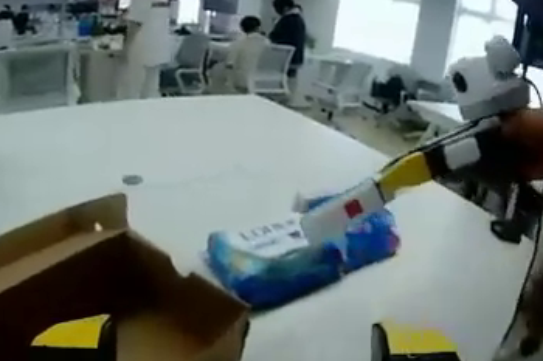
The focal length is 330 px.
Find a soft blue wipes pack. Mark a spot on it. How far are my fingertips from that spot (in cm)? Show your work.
Where the fingertips would meet: pixel (229, 313), depth ≈ 12.4 cm
Soft blue wipes pack: pixel (269, 262), depth ≈ 34.5 cm
Ahead = object depth - fingertip depth = 34.5 - 12.4 = 22.1 cm
Right of the fingertips ≈ 3.8 cm
Down from the fingertips ≈ 3.0 cm
Distance = √(ahead² + right² + down²) = √(22.1² + 3.8² + 3.0²) = 22.6 cm
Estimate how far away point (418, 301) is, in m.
0.379
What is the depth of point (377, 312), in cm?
36.1
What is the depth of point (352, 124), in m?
3.823
